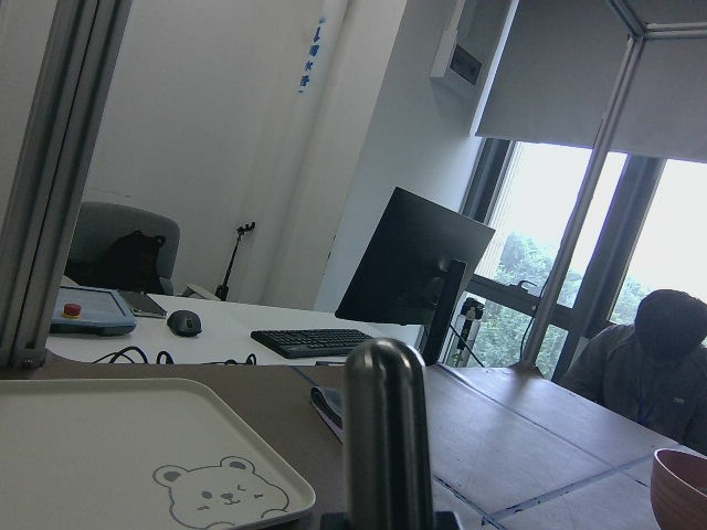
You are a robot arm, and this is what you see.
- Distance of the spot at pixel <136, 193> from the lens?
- 2.57 m
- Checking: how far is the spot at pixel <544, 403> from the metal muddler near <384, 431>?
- 1.09 m
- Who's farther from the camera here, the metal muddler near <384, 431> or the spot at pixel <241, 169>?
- the spot at pixel <241, 169>
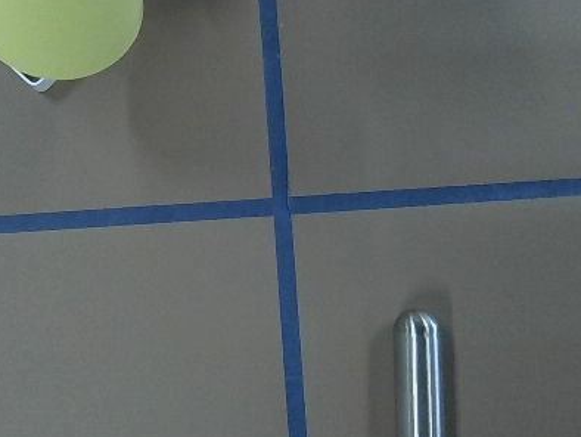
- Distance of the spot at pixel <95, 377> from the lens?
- 0.36 m
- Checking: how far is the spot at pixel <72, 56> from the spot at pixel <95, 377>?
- 0.18 m
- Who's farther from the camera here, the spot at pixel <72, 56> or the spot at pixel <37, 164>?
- the spot at pixel <37, 164>
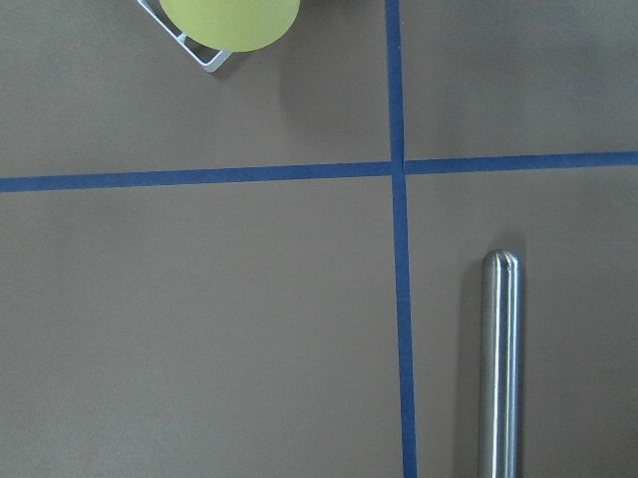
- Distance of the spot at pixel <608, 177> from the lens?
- 0.33 m
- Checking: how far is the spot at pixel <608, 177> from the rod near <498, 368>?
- 0.16 m
